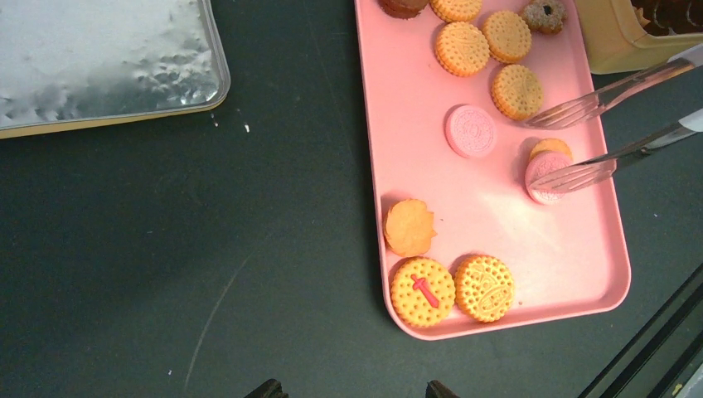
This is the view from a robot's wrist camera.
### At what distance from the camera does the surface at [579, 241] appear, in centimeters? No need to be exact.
Looks like 30 cm.

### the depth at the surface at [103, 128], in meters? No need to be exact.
Maybe 0.23 m.

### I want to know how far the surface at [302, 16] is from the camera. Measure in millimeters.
Roughly 278 mm from the viewpoint.

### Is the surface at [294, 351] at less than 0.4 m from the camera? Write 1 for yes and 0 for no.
1

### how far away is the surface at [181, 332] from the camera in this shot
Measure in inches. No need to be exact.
Its depth is about 9 in.

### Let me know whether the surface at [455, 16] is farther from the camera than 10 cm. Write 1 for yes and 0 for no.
1

